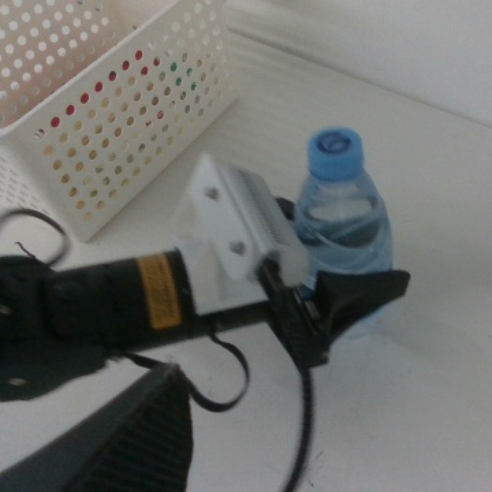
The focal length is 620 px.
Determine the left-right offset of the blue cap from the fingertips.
11 millimeters to the left
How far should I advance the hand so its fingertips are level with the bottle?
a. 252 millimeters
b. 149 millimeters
a.
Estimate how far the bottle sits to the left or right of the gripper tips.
7 millimeters to the left
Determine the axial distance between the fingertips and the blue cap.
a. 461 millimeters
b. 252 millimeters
b.
